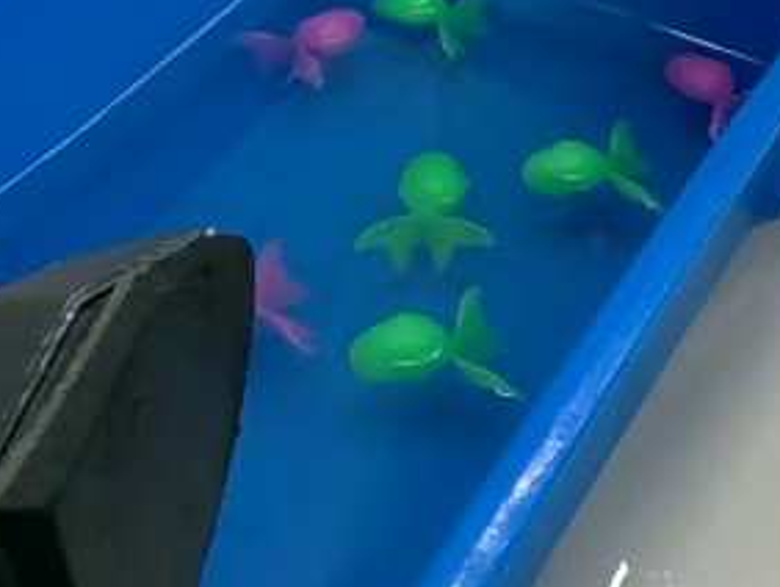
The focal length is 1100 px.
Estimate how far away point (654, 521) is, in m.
0.28
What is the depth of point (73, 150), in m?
0.30
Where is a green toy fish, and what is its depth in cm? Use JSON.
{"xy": [432, 186], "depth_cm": 32.0}
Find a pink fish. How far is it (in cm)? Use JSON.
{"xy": [327, 34], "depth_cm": 36.2}
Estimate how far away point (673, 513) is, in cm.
27.9
